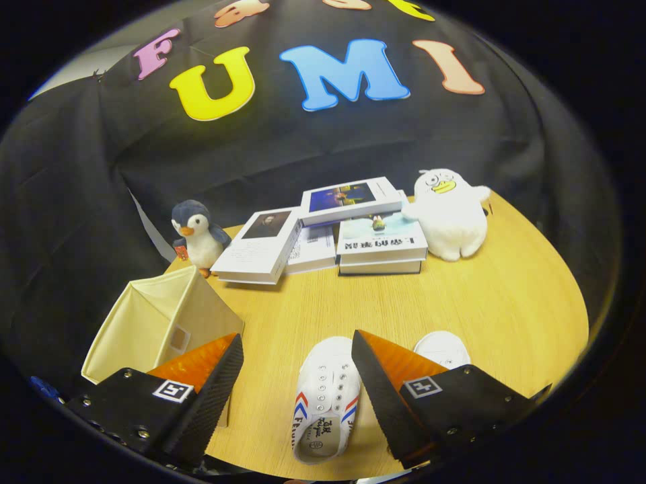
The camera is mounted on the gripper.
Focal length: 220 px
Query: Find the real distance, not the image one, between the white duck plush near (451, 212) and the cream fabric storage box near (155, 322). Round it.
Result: 64 cm.
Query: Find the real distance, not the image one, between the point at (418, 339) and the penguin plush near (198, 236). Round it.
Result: 55 cm.
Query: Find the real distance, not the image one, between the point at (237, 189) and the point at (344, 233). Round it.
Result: 54 cm.
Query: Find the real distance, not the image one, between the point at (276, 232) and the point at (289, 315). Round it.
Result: 24 cm.
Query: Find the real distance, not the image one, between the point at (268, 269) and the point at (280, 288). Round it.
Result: 7 cm.
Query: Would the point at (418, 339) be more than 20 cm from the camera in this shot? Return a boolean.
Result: True
